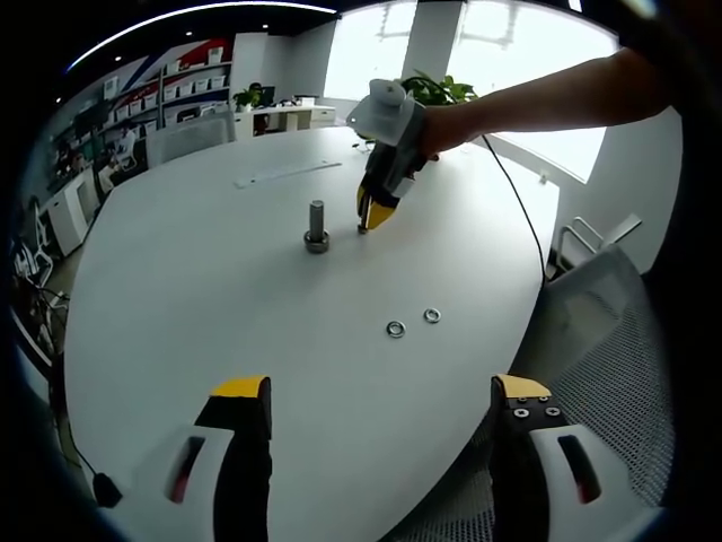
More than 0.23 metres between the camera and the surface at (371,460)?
No.
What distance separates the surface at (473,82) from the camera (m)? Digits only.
1.748
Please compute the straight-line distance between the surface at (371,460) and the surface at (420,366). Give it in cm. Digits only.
9.8
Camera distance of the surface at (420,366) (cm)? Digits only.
21.0
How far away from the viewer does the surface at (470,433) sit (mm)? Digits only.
164
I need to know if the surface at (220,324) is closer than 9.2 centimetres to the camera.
No.
